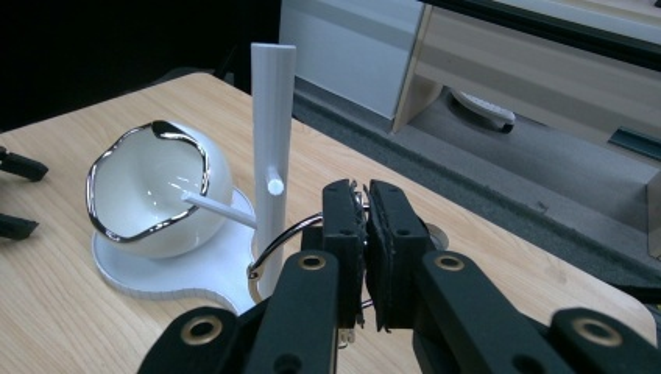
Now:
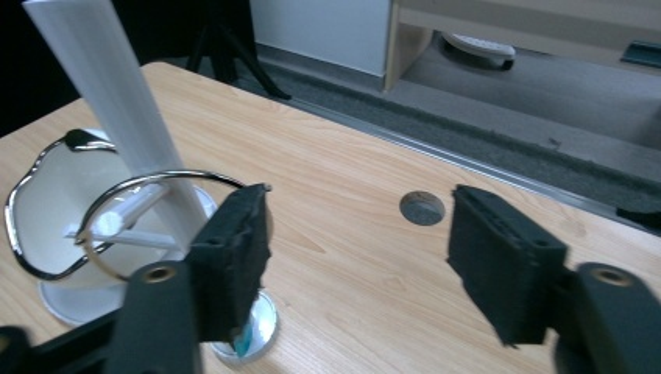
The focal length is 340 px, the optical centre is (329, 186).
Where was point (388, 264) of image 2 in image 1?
hidden
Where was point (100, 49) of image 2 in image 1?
[284, 76]
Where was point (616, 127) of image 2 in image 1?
[599, 201]
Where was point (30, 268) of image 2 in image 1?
[103, 230]
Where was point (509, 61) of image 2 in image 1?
[508, 125]
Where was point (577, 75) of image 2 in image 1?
[569, 148]
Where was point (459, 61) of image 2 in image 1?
[463, 117]
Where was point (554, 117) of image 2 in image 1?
[544, 183]
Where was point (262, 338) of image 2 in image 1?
hidden
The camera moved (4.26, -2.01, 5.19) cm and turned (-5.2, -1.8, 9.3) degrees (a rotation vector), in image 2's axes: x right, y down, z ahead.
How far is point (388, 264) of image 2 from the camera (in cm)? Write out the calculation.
Same point in image 1: hidden, so can't triangulate
Estimated depth ≈ 32.5 cm
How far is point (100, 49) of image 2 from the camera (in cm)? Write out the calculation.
Same point in image 1: (284, 76)
Lens distortion: small
With the camera's turn undone = (284, 76) rotated by (5.2, 1.8, -9.3) degrees = (273, 50)
Disparity in x = 273 - 100 = 173 px
Pixels from centre = 273 - 329 = -56 px
Depth = (focal length · move right - pixels from centre · move ahead) / disparity = (340 · 4.26 - (-56) · 5.19) / 173 = (1448.4 - (-290.64)) / 173 = 1739.04 / 173 = 10.1 cm
